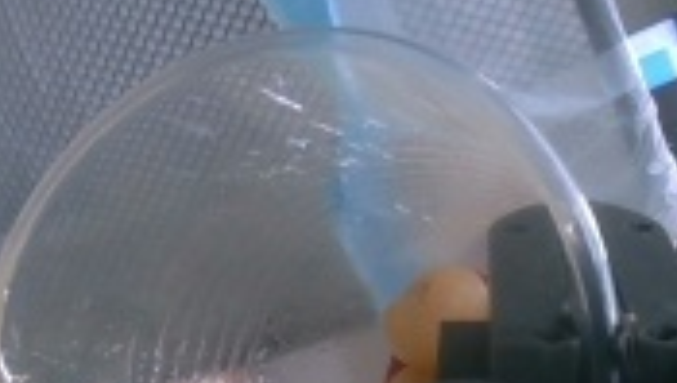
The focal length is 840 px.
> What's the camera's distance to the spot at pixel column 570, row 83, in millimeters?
around 192 mm
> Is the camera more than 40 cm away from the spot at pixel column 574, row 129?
no
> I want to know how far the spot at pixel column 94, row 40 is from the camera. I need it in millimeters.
around 226 mm
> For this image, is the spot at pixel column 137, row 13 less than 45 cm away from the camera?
yes
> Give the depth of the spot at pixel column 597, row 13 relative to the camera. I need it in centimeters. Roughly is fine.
around 19 cm
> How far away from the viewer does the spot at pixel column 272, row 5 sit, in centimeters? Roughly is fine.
around 18 cm
